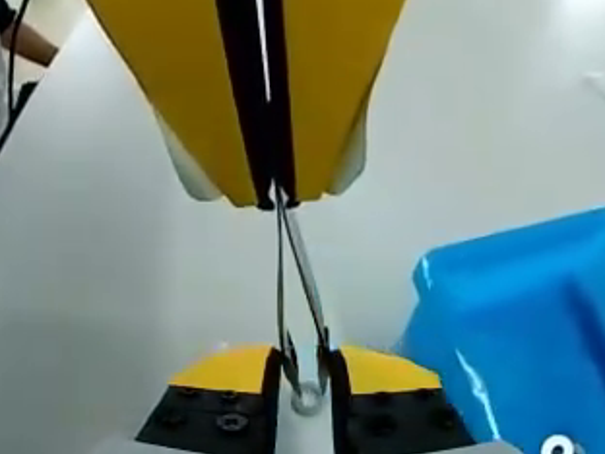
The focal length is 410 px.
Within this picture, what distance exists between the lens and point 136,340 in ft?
0.580

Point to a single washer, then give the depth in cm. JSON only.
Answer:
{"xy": [307, 400], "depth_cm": 16.2}

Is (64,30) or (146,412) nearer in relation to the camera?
(146,412)

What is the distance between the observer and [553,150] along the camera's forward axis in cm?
27.1

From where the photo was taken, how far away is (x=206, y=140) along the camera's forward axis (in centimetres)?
5.5

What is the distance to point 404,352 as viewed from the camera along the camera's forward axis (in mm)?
177

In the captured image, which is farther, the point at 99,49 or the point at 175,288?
the point at 99,49

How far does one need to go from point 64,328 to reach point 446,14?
1.675 ft

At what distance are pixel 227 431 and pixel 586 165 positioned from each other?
1.018 ft

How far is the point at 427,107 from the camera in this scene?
0.987 feet

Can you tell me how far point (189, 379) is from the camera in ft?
0.290

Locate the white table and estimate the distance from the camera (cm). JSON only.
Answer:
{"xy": [72, 291], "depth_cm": 19.0}

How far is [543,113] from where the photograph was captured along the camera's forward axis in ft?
0.996

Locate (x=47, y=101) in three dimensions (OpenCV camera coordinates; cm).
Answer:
(-23.2, -10.4, 30.6)

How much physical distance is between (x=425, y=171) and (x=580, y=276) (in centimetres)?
11.8

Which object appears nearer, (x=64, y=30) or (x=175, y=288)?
(x=175, y=288)

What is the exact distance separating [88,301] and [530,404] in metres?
0.216

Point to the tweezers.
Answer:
[297, 272]

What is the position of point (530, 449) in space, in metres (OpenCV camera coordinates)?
(0.096, 0.101, 0.139)

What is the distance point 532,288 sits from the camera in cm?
18.6
